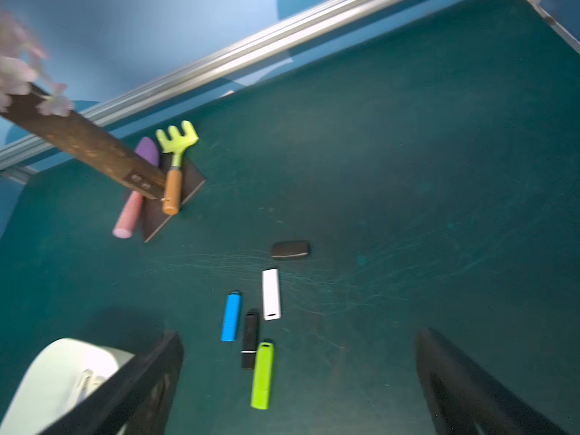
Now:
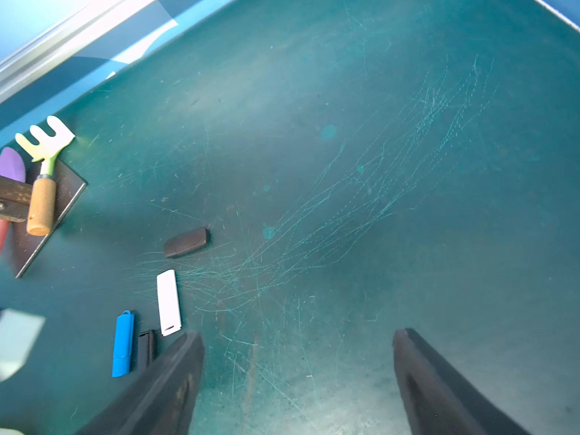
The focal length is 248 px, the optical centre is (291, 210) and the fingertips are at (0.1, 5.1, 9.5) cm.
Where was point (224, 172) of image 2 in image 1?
[326, 200]
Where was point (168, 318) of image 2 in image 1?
[271, 307]
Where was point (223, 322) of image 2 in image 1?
[315, 322]
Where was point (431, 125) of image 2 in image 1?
[523, 204]
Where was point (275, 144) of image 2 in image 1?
[373, 186]
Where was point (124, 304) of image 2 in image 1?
[231, 285]
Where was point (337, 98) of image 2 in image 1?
[435, 160]
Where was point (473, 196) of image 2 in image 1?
[555, 276]
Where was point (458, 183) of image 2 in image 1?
[542, 261]
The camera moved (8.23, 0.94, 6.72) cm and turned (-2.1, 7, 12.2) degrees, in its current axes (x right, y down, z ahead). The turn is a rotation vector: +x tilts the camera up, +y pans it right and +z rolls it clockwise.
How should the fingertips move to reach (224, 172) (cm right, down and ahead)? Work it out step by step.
Match in image 1: (326, 200)
Lens distortion: small
With the camera's turn undone = (326, 200) rotated by (2.1, -7, -12.2) degrees = (292, 187)
Shift in x = 292 - 224 = 68 px
Pixels from centre = 292 - 291 = 1 px
Depth = (focal length · move right - pixels from centre · move ahead) / shift = (248 · 8.23 - 1 · 6.72) / 68 = (2041.04 - 6.72) / 68 = 2034.32 / 68 = 29.9 cm
Right of the camera ≈ -8.0 cm
Down from the camera ≈ -4.3 cm
Offset = (right, down, depth) - fingertips = (-8.0, -4.3, 29.9) - (0.1, 5.1, 9.5) = (-8.1, -9.4, 20.4) cm
Between the fingers? no
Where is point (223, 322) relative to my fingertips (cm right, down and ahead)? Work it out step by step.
Match in image 1: (315, 322)
Lens distortion: small
With the camera's turn undone = (315, 322) rotated by (2.1, -7, -12.2) degrees = (306, 306)
Shift in x = 306 - 223 = 83 px
Pixels from centre = 306 - 291 = 15 px
Depth = (focal length · move right - pixels from centre · move ahead) / shift = (248 · 8.23 - 15 · 6.72) / 83 = (2041.04 - 100.8) / 83 = 1940.24 / 83 = 23.4 cm
Right of the camera ≈ -6.5 cm
Down from the camera ≈ 9.8 cm
Offset = (right, down, depth) - fingertips = (-6.5, 9.8, 23.4) - (0.1, 5.1, 9.5) = (-6.6, 4.7, 13.9) cm
Between the fingers? no
